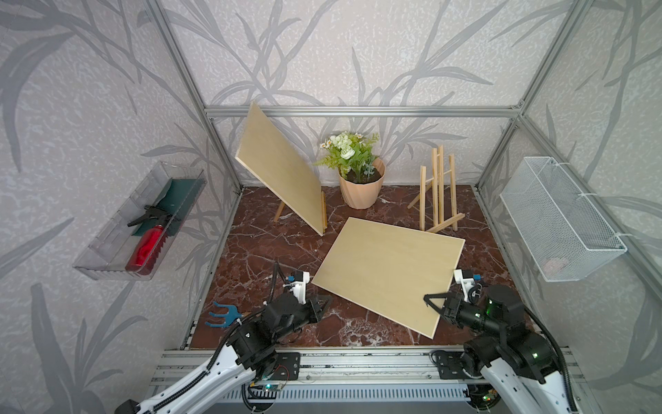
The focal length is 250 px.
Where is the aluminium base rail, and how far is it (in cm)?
(328, 381), 73.3 cm
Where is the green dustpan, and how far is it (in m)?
(175, 203), 0.726 m
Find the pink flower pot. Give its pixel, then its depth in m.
(356, 196), 1.040 m
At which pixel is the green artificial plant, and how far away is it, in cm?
(354, 154), 93.3 cm
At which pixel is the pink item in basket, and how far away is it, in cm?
(551, 266), 72.7 cm
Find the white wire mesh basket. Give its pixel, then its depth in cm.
(574, 241), 61.7 cm
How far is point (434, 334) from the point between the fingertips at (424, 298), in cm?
9.3
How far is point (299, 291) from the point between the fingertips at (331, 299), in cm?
11.2
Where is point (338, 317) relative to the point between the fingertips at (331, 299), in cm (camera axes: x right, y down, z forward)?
1.8, 8.7, 7.5
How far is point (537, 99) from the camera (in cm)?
90.4
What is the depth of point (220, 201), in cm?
112.5
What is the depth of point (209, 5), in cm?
73.1
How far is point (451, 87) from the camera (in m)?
0.920
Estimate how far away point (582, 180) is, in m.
0.729
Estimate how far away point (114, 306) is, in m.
0.622
